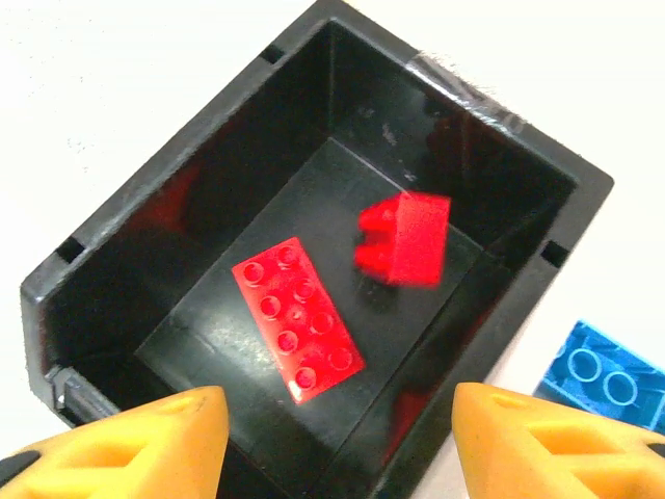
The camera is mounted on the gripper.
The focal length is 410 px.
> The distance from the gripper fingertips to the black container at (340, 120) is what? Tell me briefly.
140 mm, roughly.
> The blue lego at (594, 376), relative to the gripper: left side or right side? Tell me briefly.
The blue lego at (594, 376)? right.
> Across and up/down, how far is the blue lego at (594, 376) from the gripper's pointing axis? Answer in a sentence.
The alignment correction needed for the blue lego at (594, 376) in the gripper frame is 103 mm to the right and 43 mm down.
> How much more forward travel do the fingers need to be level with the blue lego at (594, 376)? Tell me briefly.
Something like 54 mm.
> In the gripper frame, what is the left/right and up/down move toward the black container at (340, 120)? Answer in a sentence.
The gripper should go 2 mm to the right and 46 mm up.
